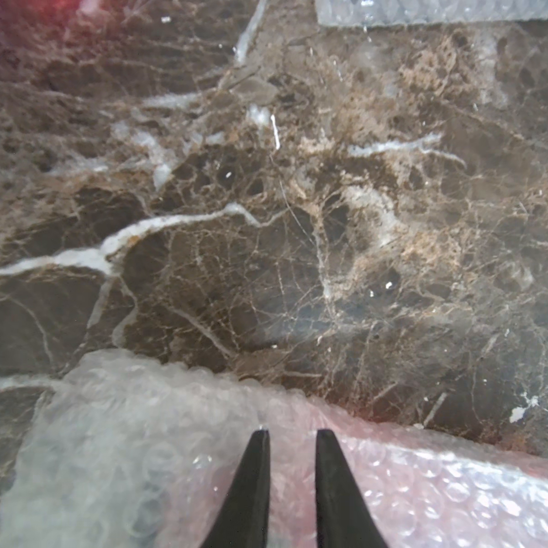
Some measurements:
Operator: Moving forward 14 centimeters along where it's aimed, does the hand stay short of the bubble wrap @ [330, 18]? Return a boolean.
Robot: false
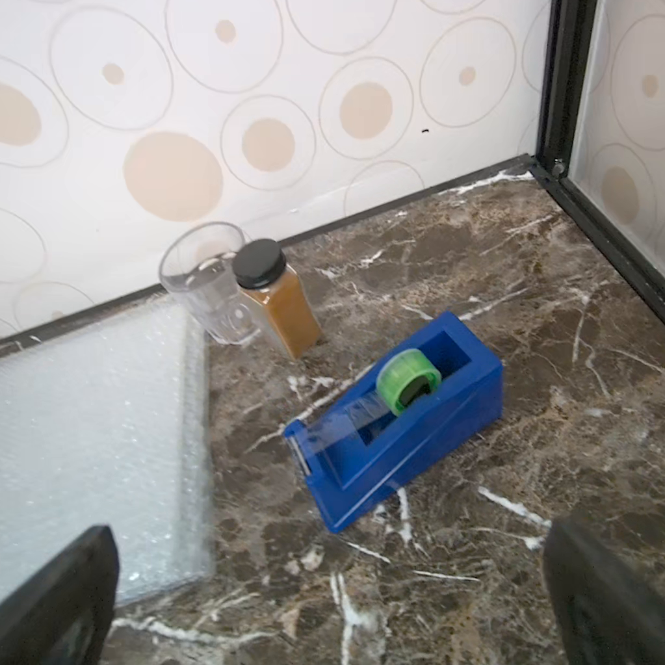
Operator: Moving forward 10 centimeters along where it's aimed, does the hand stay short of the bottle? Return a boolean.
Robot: true
